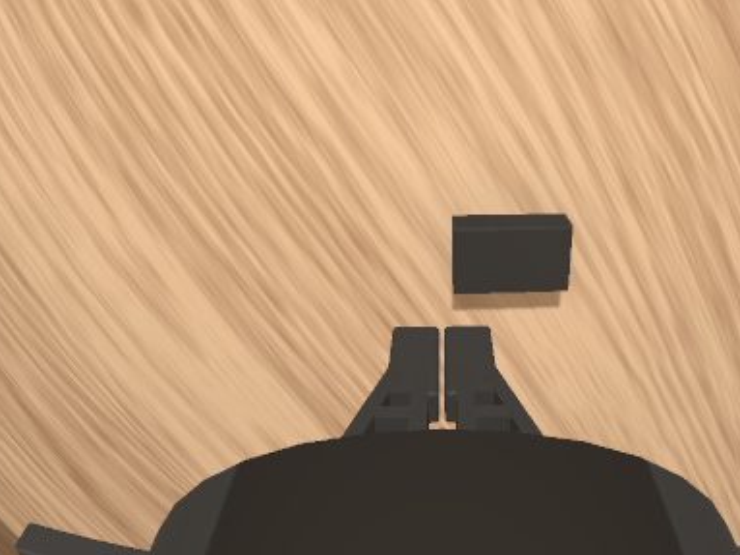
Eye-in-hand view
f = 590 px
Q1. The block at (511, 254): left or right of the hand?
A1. right

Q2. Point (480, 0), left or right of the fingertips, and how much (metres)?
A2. right 0.018

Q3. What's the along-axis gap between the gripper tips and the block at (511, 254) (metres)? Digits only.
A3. 0.142

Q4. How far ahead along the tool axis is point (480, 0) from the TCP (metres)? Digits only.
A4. 0.168

